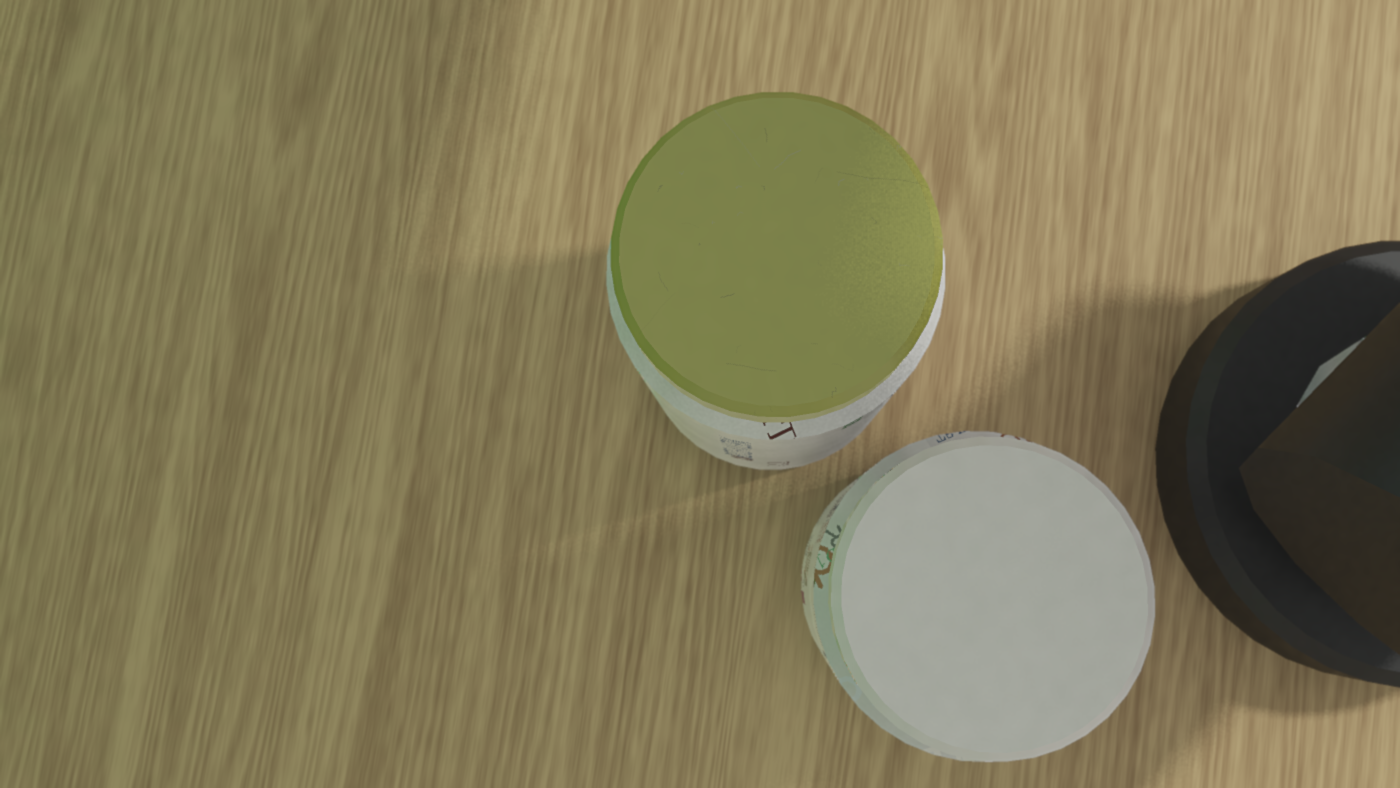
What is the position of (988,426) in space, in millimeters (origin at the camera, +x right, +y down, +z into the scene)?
(84, 9, 377)

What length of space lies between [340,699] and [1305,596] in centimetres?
26.6

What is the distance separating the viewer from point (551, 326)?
387 mm

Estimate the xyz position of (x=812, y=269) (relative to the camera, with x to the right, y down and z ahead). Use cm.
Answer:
(2.2, -2.5, 25.9)

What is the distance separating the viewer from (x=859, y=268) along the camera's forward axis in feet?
0.85

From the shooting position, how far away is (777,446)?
29.3 centimetres

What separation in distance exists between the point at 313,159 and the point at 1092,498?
256mm

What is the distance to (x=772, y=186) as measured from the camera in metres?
0.26

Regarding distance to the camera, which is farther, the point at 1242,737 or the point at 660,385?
the point at 1242,737

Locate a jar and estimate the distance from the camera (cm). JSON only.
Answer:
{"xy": [775, 275], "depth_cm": 25.9}

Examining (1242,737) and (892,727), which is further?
(1242,737)

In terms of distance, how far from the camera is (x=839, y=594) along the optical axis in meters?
0.27

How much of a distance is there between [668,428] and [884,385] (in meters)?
0.12

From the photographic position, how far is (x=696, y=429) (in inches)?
11.99

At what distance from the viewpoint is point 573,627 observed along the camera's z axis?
376 mm

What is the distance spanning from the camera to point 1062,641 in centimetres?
26.1

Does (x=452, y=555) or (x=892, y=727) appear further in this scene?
(x=452, y=555)

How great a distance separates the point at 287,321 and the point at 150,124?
77 mm
